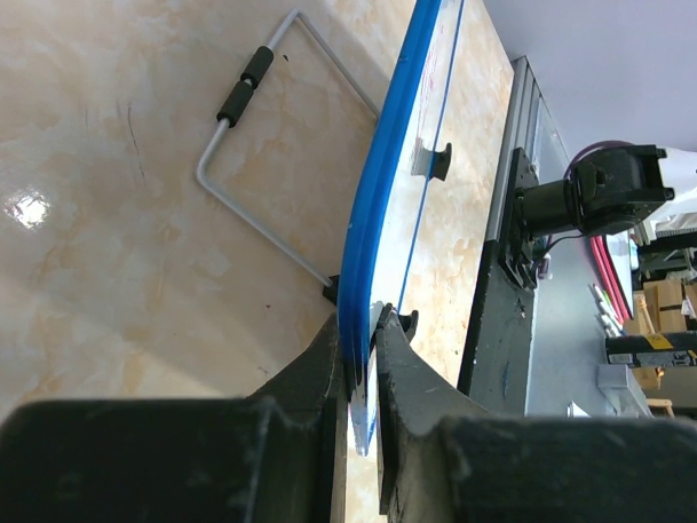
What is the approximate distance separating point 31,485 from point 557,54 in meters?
0.813

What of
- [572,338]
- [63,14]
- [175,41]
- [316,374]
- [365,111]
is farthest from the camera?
[572,338]

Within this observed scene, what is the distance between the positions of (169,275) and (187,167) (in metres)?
0.053

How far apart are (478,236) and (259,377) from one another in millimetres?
312

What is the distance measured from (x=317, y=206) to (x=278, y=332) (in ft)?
0.277

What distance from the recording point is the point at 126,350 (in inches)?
7.08

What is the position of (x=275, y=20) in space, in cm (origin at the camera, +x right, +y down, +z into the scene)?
(-4.5, -14.9, 27.7)

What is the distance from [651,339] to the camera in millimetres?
740

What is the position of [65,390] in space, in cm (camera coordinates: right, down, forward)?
(-10.2, 4.7, 16.2)

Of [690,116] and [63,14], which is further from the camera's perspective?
[690,116]

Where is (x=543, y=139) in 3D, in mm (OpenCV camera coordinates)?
(310, -195, 704)

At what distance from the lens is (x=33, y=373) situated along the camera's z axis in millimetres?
156

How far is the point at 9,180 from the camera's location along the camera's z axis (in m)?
0.159

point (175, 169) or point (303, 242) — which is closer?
point (175, 169)

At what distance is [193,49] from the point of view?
0.228 meters

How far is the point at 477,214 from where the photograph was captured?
18.61 inches

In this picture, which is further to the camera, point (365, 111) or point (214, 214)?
point (365, 111)

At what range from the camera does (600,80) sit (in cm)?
69.8

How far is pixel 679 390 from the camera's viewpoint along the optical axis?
2638mm

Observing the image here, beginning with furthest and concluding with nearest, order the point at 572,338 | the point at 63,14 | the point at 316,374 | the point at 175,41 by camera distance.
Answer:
the point at 572,338, the point at 175,41, the point at 63,14, the point at 316,374

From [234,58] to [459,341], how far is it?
0.945 ft

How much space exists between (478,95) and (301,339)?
0.414m

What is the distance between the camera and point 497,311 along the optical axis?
459mm
